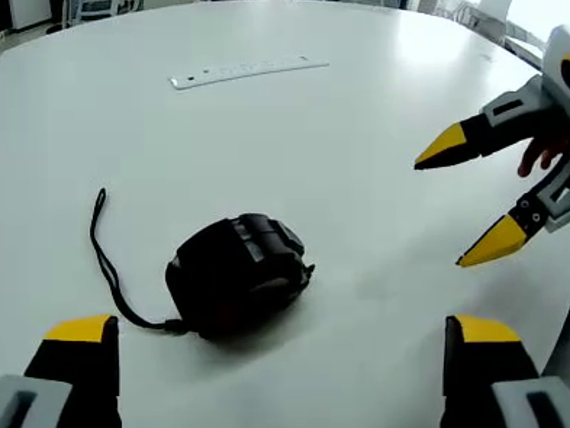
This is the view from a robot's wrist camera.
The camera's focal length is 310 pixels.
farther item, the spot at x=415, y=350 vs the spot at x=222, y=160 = the spot at x=222, y=160
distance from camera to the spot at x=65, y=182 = 26.8cm
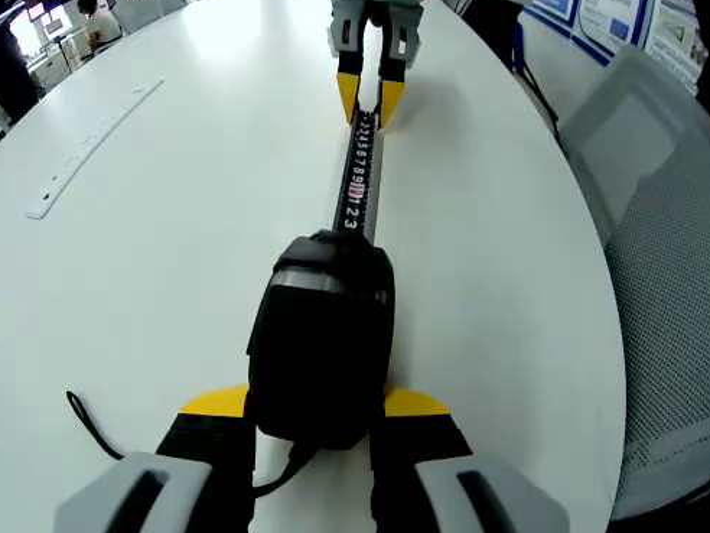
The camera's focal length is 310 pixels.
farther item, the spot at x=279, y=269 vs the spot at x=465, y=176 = the spot at x=465, y=176
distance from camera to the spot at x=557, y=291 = 18.9cm
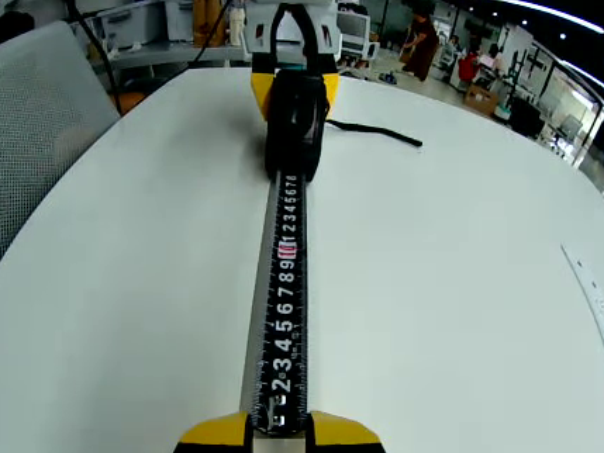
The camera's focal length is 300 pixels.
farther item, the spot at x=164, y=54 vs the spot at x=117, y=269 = the spot at x=164, y=54
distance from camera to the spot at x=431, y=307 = 17.1cm
